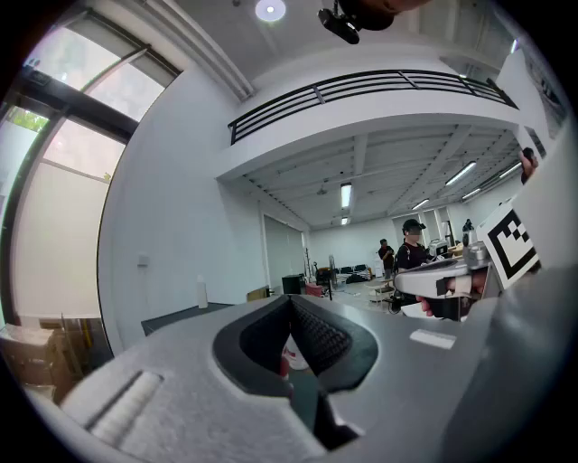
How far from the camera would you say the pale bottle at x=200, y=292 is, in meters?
0.886 m
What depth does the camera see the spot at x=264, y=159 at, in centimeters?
155.5 cm
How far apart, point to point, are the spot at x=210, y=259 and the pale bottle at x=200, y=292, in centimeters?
65.4 cm
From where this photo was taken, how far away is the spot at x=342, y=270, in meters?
5.045 m
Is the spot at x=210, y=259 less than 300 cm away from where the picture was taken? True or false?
true
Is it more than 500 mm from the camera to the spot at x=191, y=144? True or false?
true
